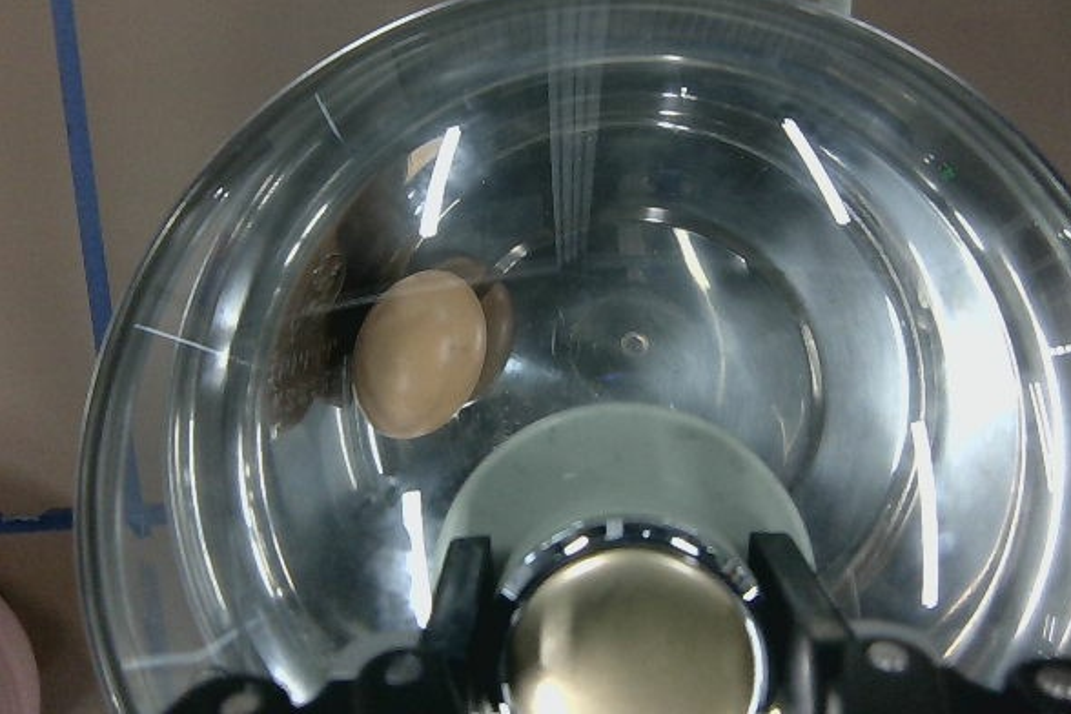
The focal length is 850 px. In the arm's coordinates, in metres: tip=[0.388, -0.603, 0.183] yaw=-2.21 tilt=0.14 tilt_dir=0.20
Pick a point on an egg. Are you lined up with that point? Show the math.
Egg: pixel (419, 350)
Where the gripper would land: (618, 581)
Offset right in the picture ≈ -0.066 m
Offset up in the picture ≈ 0.033 m
Picture right, in the arm's axes = (cos(yaw), sin(yaw)) = (cos(-2.21), sin(-2.21)) = (-0.597, -0.803)
Picture up, in the arm's axes = (-sin(yaw), cos(yaw)) = (0.803, -0.597)
Move = offset right × picture right + offset up × picture up = -0.066 × (-0.597, -0.803) + 0.033 × (0.803, -0.597) = (0.066, 0.033) m
New position = tip + move = (0.388, -0.603) + (0.066, 0.033) = (0.454, -0.570) m
Distance to move = √(0.066² + 0.033²) = 0.074 m
Lined up (within 0.02 m)? 0.074 ≥ 0.02, so no
